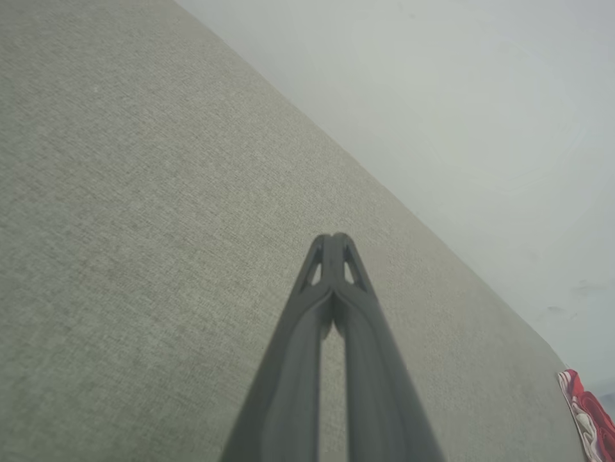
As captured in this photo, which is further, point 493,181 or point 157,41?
point 493,181

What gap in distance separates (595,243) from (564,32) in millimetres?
468

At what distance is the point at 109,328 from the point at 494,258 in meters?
0.783

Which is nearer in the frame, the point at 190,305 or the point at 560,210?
the point at 190,305

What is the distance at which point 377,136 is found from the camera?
0.611 metres

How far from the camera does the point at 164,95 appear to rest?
26.2 cm

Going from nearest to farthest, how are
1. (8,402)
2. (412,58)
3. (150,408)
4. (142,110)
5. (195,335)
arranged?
(8,402), (150,408), (195,335), (142,110), (412,58)

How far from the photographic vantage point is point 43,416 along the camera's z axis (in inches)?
5.21

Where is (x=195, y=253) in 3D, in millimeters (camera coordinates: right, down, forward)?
(-68, 14, 201)

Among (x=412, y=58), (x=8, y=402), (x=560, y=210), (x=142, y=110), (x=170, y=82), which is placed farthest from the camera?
(x=560, y=210)

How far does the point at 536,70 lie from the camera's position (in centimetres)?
47.7

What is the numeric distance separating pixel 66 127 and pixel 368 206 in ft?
0.909

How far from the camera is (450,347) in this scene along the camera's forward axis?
30.2 centimetres

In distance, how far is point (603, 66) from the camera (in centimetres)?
44.6

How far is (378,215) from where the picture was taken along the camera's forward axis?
369mm

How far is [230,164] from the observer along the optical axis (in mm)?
262

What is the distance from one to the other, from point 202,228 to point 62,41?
0.177 m

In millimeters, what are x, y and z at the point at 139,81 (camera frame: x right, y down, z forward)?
(-132, -118, 256)

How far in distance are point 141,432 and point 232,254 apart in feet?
0.340

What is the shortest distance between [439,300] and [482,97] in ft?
1.328

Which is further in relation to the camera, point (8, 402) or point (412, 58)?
point (412, 58)

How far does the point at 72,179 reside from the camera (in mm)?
182

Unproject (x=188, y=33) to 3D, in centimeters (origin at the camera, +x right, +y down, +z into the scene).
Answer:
(-13.2, -22.1, 35.5)
